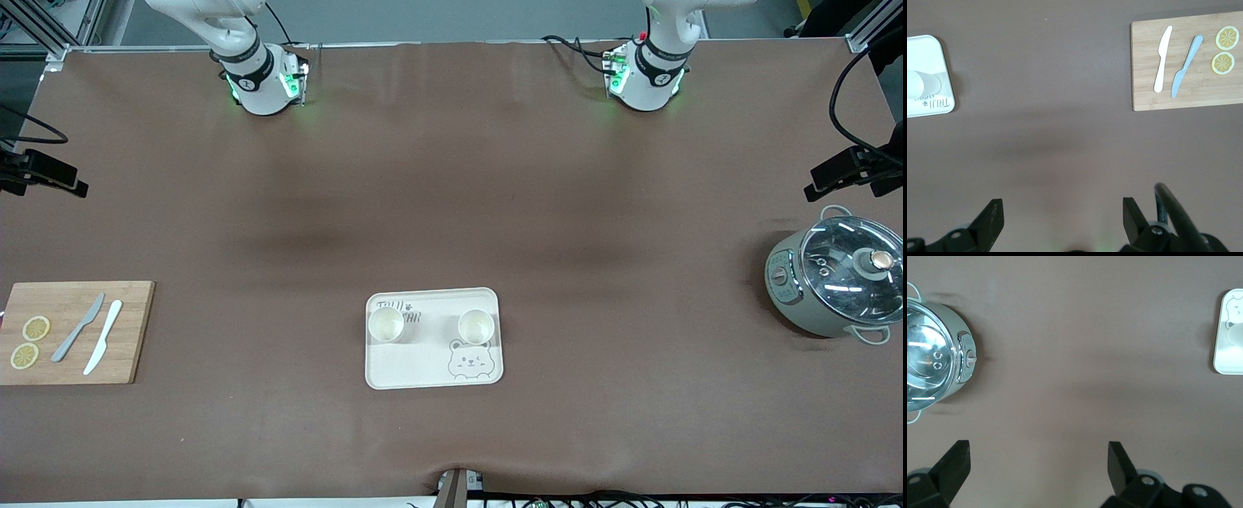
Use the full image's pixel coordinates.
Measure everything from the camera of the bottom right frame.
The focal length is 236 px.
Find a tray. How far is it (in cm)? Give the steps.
Position in the image: (1221, 358)
Edge pixels: (1229, 291), (1229, 374)
Apparent size = 374 - 291 = 83 px
Physical size: about 21.7 cm
Distance from the camera = focal length * physical size / apparent size = 236 * 21.7 / 83 = 61.7 cm
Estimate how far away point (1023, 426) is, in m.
0.655
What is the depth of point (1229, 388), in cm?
64.0
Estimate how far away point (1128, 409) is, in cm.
64.8
